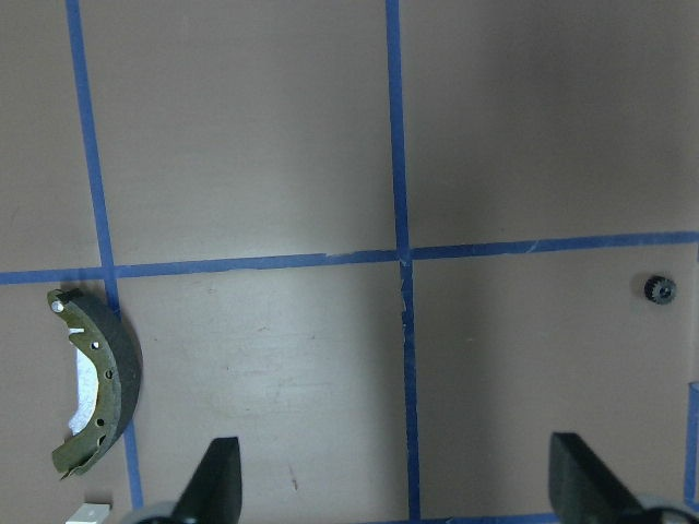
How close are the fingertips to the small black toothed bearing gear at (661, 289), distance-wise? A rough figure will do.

35 centimetres.

